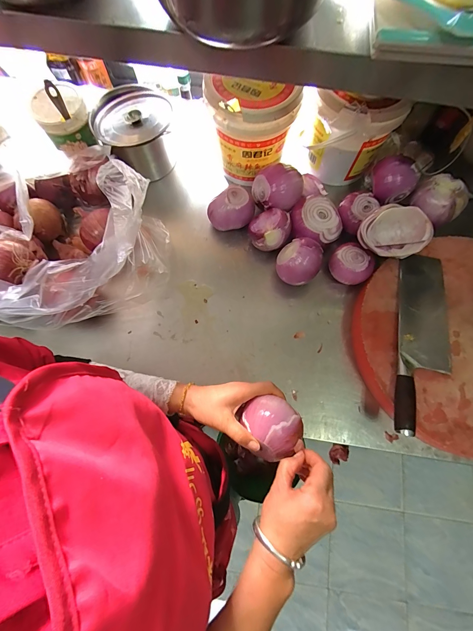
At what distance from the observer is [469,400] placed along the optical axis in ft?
1.55

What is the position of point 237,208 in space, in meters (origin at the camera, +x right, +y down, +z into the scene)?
(0.002, -0.221, 0.578)

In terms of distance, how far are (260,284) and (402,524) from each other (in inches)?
47.86

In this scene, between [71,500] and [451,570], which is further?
[451,570]

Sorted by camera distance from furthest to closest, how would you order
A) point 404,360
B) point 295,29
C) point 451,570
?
point 451,570
point 404,360
point 295,29

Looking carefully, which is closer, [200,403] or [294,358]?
[200,403]

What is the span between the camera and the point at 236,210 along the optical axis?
579 mm

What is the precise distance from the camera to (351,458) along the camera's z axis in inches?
46.58

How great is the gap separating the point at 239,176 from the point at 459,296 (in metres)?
0.52

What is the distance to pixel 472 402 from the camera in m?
0.47

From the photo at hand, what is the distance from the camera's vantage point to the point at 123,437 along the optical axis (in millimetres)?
207

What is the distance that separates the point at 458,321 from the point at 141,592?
23.96 inches

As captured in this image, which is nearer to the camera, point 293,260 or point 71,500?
point 71,500

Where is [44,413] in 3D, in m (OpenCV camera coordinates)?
(-0.120, 0.062, 0.175)

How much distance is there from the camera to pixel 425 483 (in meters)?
1.14

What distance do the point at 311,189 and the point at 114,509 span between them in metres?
0.64

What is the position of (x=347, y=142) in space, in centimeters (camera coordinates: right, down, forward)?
(21.8, -33.8, 54.6)

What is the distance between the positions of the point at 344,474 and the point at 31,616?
129.0 centimetres

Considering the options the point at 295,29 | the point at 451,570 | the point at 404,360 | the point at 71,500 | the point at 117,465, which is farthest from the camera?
the point at 451,570

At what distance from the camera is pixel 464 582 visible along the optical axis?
106.4cm

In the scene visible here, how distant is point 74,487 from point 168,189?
692 millimetres

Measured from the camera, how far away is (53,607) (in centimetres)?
11.7

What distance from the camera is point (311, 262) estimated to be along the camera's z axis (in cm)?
52.5
